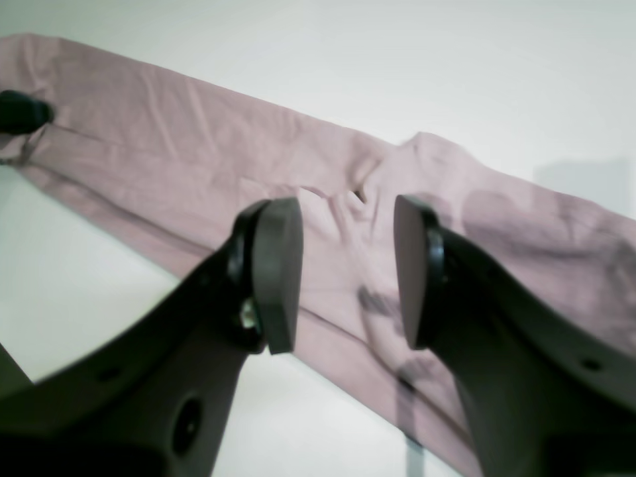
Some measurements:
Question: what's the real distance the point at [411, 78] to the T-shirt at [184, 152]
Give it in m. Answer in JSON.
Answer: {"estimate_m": 0.209}

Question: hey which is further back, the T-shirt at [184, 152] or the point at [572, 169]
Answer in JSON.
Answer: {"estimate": "T-shirt at [184, 152]"}

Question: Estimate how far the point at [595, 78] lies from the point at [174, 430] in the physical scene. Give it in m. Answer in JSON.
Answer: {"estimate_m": 0.318}

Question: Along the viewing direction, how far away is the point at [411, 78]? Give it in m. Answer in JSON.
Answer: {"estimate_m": 0.285}

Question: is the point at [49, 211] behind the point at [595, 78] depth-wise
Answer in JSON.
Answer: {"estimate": true}

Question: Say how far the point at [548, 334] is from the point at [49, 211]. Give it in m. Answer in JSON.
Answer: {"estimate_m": 0.449}

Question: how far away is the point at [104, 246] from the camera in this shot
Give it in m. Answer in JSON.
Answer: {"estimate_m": 0.351}

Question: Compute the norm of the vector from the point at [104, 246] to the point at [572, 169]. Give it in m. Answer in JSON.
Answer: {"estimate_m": 0.392}

